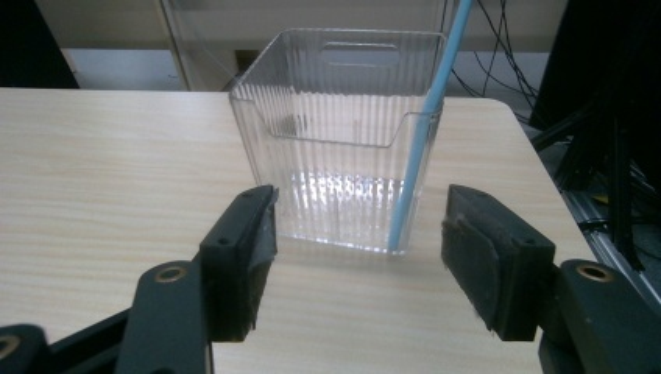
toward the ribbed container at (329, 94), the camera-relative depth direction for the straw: farther
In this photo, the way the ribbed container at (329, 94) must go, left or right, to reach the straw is right.
